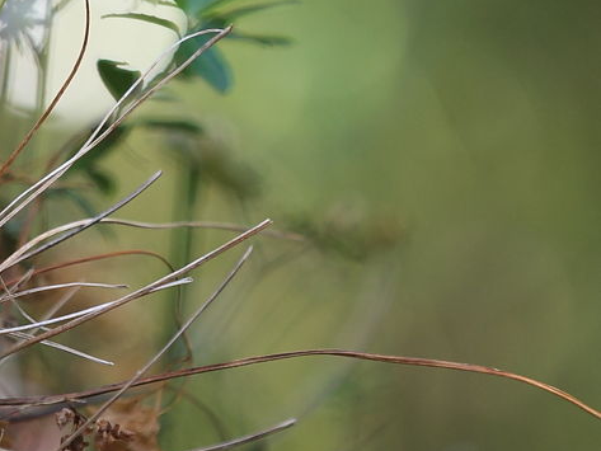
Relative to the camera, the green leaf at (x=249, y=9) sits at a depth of twenty-five centimetres.
